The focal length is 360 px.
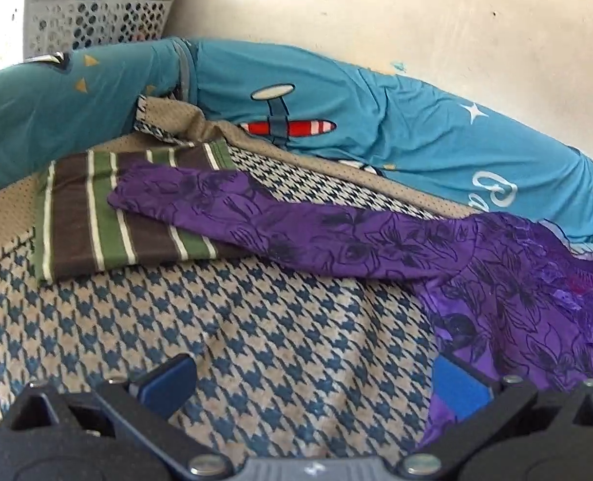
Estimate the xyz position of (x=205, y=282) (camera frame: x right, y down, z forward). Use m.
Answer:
(-0.081, 0.036, 0.315)

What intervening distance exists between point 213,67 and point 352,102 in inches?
10.11

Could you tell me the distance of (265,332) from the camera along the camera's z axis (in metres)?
0.281

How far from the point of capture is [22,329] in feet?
0.711

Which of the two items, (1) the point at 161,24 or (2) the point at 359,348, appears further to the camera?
(1) the point at 161,24

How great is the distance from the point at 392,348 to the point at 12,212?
1.348 feet

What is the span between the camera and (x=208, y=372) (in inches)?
9.33

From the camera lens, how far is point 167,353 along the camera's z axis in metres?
0.242

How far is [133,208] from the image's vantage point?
33.1 centimetres

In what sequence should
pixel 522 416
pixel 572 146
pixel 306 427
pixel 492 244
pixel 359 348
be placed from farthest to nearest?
pixel 572 146
pixel 492 244
pixel 359 348
pixel 306 427
pixel 522 416

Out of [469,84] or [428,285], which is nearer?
[428,285]

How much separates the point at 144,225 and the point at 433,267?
30.0 cm

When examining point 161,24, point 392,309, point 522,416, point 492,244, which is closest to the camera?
point 522,416

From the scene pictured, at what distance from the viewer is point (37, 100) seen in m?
0.328

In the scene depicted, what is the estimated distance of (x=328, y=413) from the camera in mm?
224

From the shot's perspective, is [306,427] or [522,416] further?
[306,427]

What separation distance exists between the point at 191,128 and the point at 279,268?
35.3cm

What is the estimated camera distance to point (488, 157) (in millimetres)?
509

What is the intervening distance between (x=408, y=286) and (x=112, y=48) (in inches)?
20.62

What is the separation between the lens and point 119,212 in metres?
0.335

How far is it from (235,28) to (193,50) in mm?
116

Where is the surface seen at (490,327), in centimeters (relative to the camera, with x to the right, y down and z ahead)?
(17.9, 7.8, 29.4)

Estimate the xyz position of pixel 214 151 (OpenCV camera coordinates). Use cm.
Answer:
(-10.7, -11.6, 45.4)
